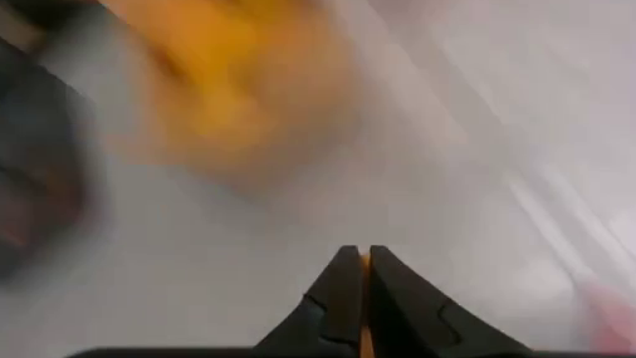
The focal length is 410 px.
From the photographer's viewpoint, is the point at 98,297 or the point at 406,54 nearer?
the point at 406,54

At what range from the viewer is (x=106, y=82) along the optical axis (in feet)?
1.29

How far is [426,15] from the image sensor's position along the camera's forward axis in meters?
0.25

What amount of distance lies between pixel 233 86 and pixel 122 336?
187 millimetres

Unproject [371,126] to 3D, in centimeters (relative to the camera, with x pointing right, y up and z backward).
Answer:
(3.2, 3.1, -24.2)

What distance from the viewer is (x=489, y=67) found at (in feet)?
0.72

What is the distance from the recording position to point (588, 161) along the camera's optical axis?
0.18 meters

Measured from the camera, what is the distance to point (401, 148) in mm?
228

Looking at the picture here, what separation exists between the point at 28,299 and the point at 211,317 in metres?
0.20

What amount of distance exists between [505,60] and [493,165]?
6.0 centimetres

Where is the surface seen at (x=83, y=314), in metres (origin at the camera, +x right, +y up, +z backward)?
(-0.175, -0.102, -0.303)

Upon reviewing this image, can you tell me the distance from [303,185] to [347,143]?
0.04 m

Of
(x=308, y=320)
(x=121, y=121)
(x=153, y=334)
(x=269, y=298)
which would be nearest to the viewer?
(x=308, y=320)

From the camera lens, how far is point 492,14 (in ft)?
0.75

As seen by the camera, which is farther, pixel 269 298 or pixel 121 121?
pixel 121 121

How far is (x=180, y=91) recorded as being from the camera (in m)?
0.27

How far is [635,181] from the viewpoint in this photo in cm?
17.1

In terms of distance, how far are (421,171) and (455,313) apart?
15.7cm

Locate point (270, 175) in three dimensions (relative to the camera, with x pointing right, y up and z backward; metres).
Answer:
(-0.030, 0.002, -0.265)

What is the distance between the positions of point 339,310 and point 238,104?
210 millimetres

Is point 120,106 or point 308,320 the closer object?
point 308,320

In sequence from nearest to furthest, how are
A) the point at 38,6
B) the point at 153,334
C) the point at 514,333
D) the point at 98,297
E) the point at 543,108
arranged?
1. the point at 514,333
2. the point at 543,108
3. the point at 153,334
4. the point at 98,297
5. the point at 38,6

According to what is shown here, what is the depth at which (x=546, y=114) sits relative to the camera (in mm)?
198
